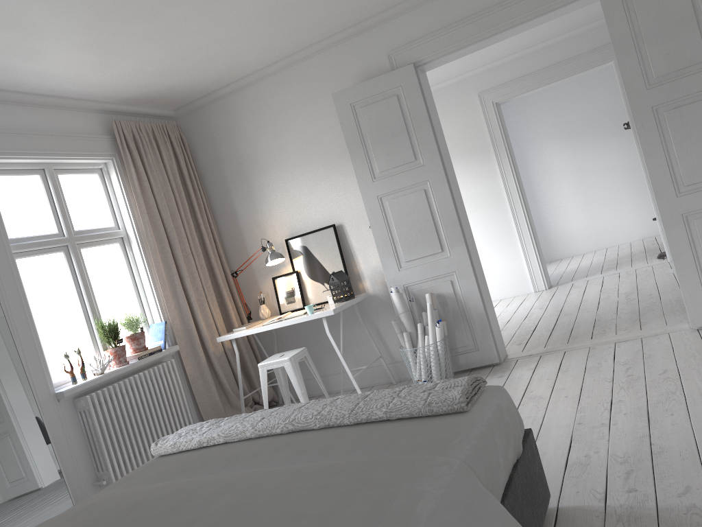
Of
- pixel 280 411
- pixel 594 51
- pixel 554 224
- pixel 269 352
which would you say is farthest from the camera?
pixel 554 224

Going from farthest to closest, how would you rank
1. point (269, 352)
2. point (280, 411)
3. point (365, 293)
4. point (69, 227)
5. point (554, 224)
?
point (554, 224)
point (269, 352)
point (365, 293)
point (69, 227)
point (280, 411)

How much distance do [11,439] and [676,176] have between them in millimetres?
4332

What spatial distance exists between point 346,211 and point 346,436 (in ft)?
9.98

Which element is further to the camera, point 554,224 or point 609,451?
point 554,224

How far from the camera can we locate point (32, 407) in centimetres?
359

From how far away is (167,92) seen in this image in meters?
4.92

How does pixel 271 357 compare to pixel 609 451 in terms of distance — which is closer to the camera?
pixel 609 451

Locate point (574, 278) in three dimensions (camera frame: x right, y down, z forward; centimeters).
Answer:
(278, 22, 754)

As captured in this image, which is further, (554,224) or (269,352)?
(554,224)

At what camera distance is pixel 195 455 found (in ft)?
8.01

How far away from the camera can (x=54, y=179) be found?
14.1ft

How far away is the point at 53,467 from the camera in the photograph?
358 cm

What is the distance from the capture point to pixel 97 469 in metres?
3.94

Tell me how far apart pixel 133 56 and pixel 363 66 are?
170cm

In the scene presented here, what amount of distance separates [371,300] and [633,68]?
252 cm

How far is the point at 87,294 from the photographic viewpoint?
14.1 feet

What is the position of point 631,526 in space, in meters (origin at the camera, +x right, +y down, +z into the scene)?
(0.95, 0.90, 2.06)

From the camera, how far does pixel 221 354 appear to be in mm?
5063

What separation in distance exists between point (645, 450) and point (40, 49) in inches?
149

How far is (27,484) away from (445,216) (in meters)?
3.21

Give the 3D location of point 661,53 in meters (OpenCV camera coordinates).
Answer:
(1.97, -1.31, 3.85)

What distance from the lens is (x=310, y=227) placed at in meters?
5.13
